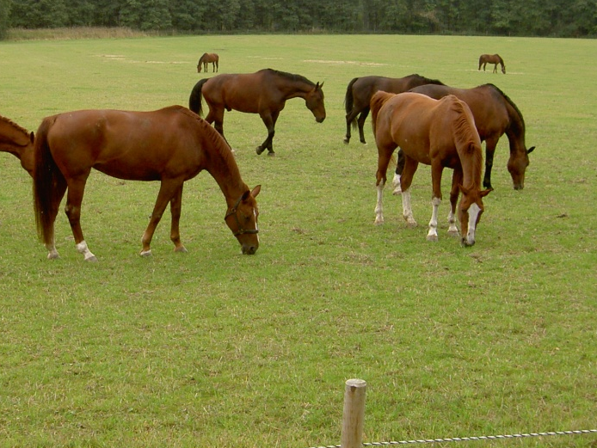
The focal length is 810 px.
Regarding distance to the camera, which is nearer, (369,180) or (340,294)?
(340,294)

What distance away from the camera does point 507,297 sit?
30.8 feet

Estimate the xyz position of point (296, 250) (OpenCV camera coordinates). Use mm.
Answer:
(-51, 358, 11147)

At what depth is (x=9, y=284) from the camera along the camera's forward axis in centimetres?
916

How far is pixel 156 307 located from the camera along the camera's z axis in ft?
28.0

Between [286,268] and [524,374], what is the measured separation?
12.4 ft

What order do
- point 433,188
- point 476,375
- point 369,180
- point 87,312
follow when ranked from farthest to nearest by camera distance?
point 369,180 > point 433,188 > point 87,312 > point 476,375

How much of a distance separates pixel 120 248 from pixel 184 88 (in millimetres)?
24944

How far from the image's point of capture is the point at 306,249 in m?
11.2

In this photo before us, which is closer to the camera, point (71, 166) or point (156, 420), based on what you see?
point (156, 420)

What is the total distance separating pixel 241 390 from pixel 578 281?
17.1 feet

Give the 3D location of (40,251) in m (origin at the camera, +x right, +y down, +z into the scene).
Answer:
(-3.51, 0.38, 10.67)

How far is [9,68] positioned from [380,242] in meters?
38.8

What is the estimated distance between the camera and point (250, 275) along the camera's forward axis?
9.88m

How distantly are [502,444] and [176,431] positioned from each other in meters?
2.23

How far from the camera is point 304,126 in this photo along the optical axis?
2432 cm

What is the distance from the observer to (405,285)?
9.68 m

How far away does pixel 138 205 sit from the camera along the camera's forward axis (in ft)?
45.0

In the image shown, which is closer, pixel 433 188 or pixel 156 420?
pixel 156 420

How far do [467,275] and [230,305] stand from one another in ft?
10.3

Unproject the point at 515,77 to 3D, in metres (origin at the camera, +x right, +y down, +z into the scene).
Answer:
(11.18, -7.71, 44.57)

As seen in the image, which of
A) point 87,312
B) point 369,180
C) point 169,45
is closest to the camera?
point 87,312

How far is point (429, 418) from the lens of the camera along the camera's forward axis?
6.18 meters
